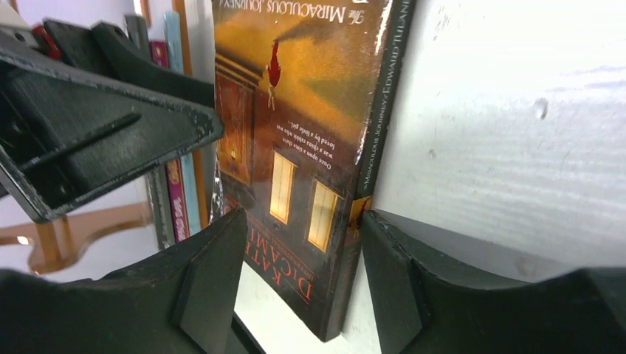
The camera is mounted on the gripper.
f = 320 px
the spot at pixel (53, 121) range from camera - 13.7cm
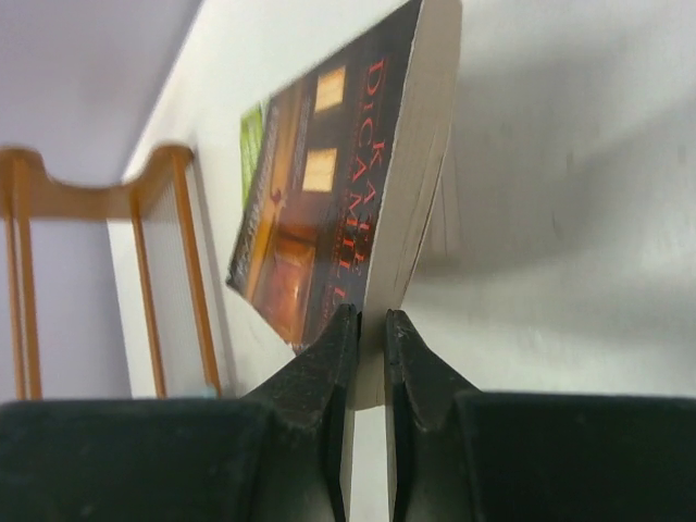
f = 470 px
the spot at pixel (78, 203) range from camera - 57.3cm
